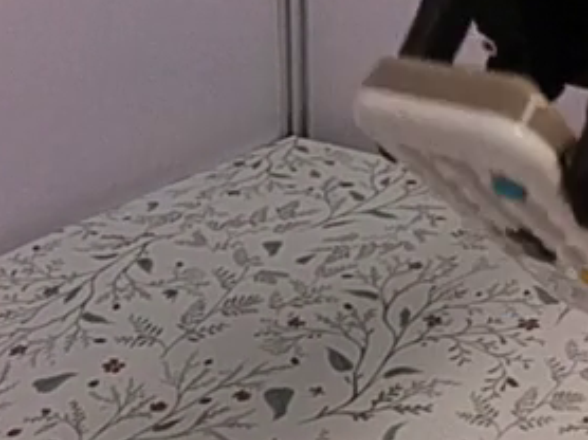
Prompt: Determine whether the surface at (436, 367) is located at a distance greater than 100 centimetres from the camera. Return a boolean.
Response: false

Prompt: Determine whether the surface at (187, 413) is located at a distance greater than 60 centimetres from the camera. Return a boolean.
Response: false

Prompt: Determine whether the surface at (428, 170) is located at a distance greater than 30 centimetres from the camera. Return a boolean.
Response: false

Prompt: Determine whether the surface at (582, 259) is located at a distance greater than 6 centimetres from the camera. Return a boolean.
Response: true

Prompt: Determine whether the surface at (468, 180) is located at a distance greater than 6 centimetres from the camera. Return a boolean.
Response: true

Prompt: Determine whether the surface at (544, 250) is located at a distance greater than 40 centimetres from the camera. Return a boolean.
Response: false

